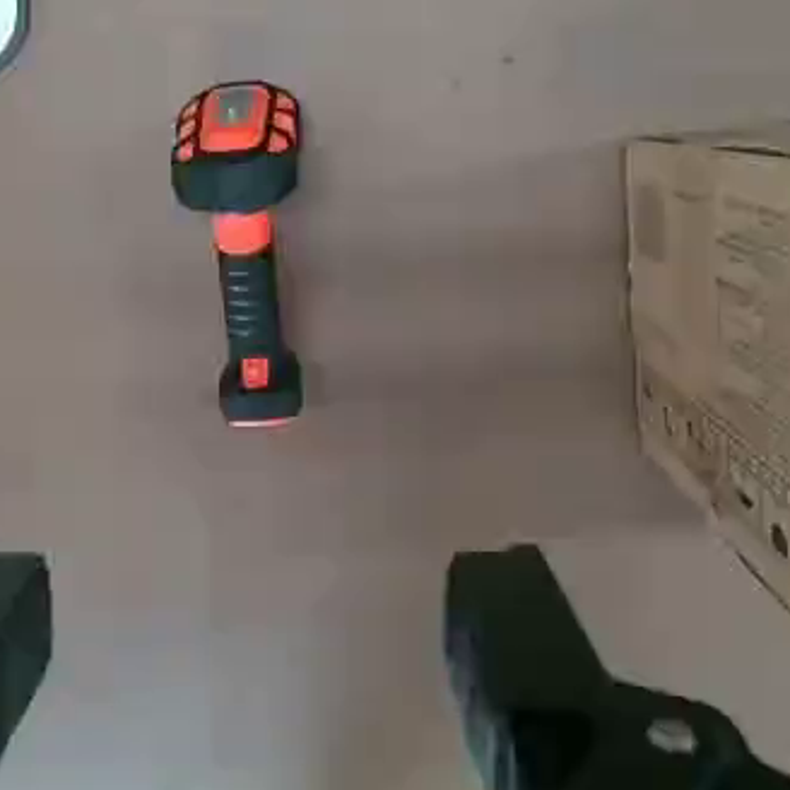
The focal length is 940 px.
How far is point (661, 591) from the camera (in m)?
0.627
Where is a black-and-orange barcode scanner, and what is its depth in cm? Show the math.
Position in the image: (239, 128)
Endpoints: (235, 83), (238, 425)
Size in the image = √((238 − 235)² + (425 − 83)²) = 342 px
True size ≈ 19.7 cm
Distance from the camera = focal length × true size / size in the image = 940 × 19.7 / 342 = 54.1 cm
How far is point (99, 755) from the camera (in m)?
0.662
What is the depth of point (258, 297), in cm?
52.0
